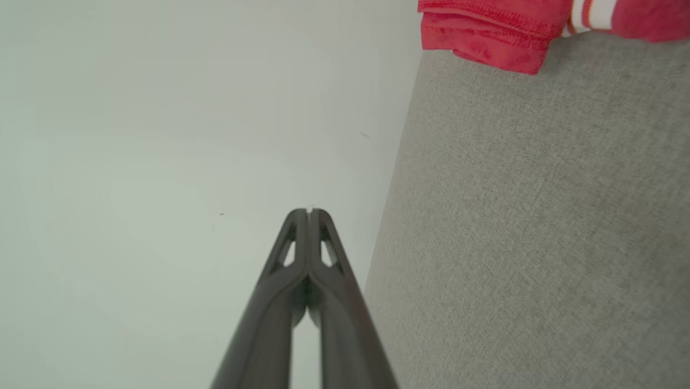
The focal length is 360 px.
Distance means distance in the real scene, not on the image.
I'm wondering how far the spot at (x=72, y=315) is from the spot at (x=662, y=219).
It's about 25.6 in.
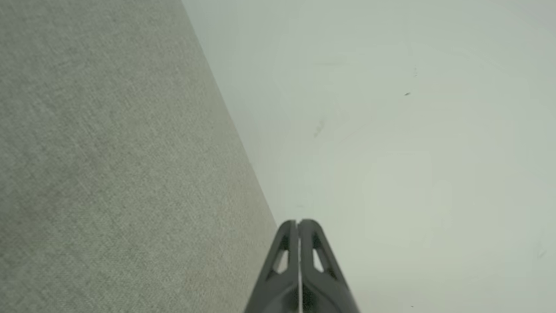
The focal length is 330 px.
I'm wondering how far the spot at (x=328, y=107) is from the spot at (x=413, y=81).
It's about 5.8 in.
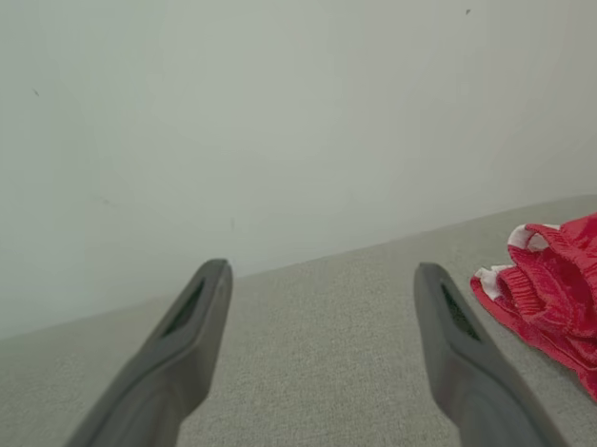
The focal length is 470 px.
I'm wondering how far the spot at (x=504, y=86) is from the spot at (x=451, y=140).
It's about 3.8 in.
